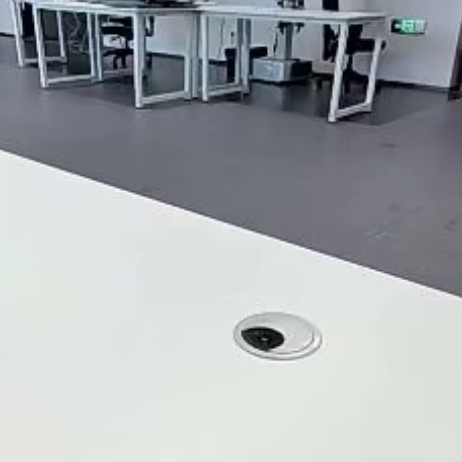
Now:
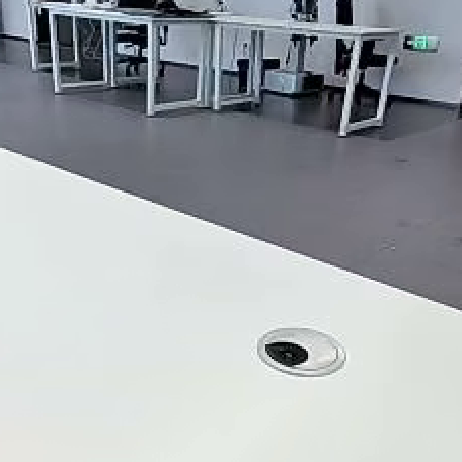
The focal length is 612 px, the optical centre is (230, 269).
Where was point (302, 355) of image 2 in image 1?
[279, 339]
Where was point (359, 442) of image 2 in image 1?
[332, 423]
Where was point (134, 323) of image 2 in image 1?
[111, 313]
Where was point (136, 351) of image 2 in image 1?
[112, 341]
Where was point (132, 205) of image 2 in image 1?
[112, 196]
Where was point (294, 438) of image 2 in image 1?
[268, 421]
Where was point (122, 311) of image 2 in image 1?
[99, 301]
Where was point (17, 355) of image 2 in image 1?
out of view
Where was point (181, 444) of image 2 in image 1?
[154, 431]
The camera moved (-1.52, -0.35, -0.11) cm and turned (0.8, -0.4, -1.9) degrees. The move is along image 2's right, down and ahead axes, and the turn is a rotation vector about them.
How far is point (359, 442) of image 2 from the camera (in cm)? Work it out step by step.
Match in image 1: (332, 423)
Lens distortion: small
Corrected for the turn = (332, 423) rotated by (-0.8, 0.4, 1.9) degrees = (331, 436)
Disparity in x = 331 - 359 = -28 px
Pixels from centre = 331 - 230 = 101 px
Depth = (focal length * move right - pixels from centre * move ahead) / disparity = (612 * (-1.52) - 101 * (-0.11)) / (-28) = (-930.24 - (-11.11)) / (-28) = -919.13 / (-28) = 32.8 cm
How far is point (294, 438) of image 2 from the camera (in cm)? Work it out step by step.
Match in image 1: (268, 421)
Lens distortion: small
Corrected for the turn = (268, 421) rotated by (-0.8, 0.4, 1.9) degrees = (267, 431)
Disparity in x = 267 - 294 = -27 px
Pixels from centre = 267 - 230 = 37 px
Depth = (focal length * move right - pixels from centre * move ahead) / disparity = (612 * (-1.52) - 37 * (-0.11)) / (-27) = (-930.24 - (-4.07)) / (-27) = -926.17 / (-27) = 34.3 cm
